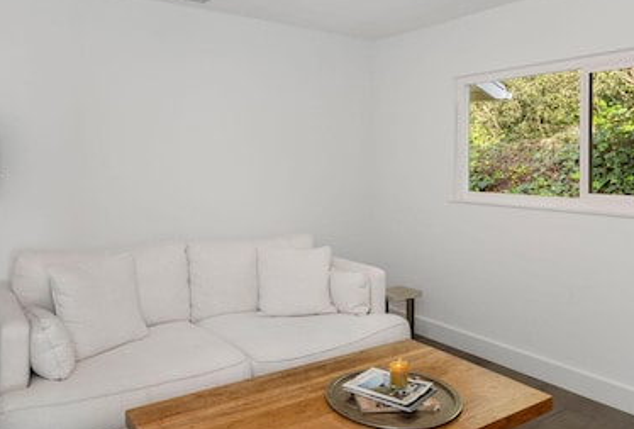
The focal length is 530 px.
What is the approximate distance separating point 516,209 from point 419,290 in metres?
0.99

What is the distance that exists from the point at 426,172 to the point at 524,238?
3.08ft

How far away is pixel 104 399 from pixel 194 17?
2.52 meters

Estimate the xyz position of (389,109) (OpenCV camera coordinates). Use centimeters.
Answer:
(61, -90, 449)

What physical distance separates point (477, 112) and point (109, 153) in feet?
8.55

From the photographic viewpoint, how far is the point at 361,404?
207 cm

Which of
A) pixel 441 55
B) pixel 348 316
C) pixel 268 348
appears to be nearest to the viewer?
pixel 268 348

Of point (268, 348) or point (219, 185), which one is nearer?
point (268, 348)

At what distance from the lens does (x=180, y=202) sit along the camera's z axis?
3644 millimetres

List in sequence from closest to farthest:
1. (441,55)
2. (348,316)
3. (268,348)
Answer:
(268,348) < (348,316) < (441,55)

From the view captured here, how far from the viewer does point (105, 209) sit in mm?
3324

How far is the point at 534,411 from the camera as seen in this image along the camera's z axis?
2.14 meters

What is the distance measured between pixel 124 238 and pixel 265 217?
1088mm

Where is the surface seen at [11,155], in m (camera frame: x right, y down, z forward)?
(-1.77, -0.35, 2.99)

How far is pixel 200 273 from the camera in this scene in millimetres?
3294

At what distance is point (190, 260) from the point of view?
3321mm

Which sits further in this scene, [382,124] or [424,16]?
[382,124]

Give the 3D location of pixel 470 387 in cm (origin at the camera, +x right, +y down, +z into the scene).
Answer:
(63, 70, 229)

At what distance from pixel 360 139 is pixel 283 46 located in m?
1.08

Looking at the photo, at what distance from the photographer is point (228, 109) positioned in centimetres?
381

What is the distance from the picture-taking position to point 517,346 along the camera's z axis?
368cm

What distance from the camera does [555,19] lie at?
3280 millimetres

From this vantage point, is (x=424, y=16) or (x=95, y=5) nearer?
(x=95, y=5)
